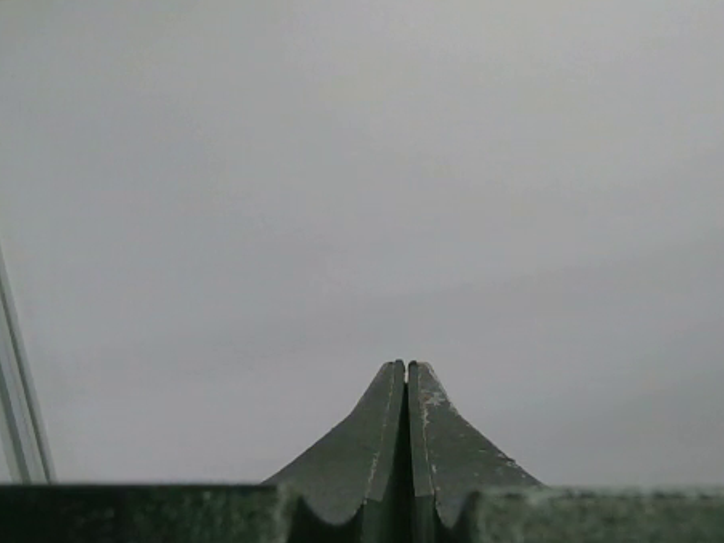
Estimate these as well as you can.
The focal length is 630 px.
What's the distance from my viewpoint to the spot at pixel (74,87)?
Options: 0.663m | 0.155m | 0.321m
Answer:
0.663m
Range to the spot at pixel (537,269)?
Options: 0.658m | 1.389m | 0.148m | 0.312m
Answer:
0.658m
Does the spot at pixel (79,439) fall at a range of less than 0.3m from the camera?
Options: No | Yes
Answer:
No
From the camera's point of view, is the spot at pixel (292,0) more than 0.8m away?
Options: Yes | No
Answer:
No
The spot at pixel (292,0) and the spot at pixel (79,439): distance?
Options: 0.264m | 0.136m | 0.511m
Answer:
0.511m
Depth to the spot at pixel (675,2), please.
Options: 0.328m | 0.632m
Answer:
0.632m
